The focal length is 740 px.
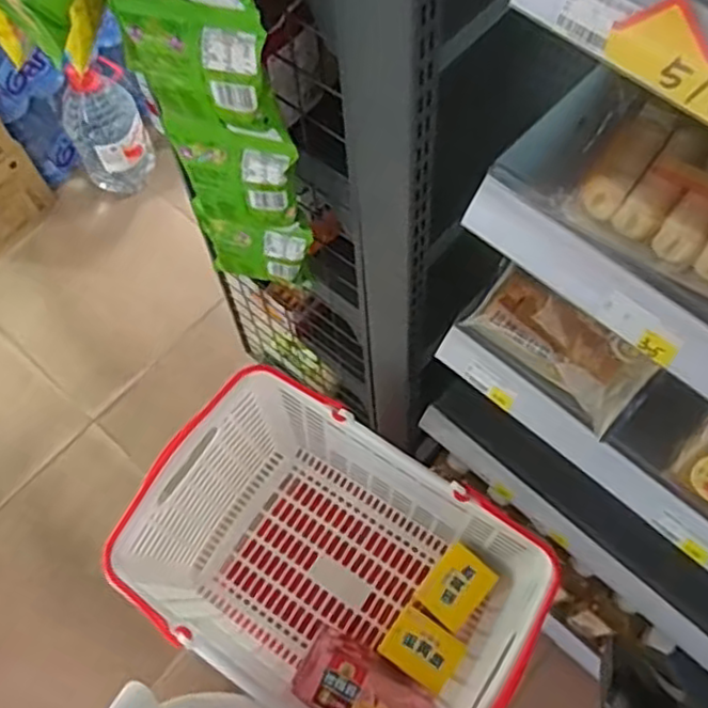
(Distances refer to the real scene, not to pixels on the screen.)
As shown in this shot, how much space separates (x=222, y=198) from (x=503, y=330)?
0.977 ft

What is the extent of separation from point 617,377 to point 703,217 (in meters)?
0.243

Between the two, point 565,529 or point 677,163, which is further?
point 565,529

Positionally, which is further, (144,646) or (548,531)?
(144,646)

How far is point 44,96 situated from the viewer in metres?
1.518

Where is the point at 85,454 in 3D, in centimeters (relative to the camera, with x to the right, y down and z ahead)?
(-53.7, 20.1, 146.6)

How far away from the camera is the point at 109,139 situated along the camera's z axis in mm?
1624

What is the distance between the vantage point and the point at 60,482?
56.96 inches

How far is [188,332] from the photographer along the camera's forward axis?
1.559 m

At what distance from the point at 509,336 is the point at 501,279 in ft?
0.203

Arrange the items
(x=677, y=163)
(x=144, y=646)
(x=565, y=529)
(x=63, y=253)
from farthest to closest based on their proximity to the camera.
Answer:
(x=63, y=253)
(x=144, y=646)
(x=565, y=529)
(x=677, y=163)

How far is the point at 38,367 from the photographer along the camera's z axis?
1512 mm

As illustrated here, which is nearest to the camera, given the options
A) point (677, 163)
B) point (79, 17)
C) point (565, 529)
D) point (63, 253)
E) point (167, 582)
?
point (677, 163)

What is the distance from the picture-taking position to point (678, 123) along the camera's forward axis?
513mm

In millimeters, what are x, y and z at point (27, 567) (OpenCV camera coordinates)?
(-622, 407, 1391)

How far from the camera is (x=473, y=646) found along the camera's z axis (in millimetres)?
893

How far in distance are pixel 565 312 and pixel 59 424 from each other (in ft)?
3.660

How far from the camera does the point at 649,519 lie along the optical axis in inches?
28.34

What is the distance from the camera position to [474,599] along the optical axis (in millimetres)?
861

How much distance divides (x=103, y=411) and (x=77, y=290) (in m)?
0.296

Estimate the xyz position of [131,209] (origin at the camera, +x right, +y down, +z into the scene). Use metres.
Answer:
(-0.501, -0.325, 1.652)

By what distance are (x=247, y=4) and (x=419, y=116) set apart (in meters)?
0.138

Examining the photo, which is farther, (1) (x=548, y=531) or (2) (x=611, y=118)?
(1) (x=548, y=531)
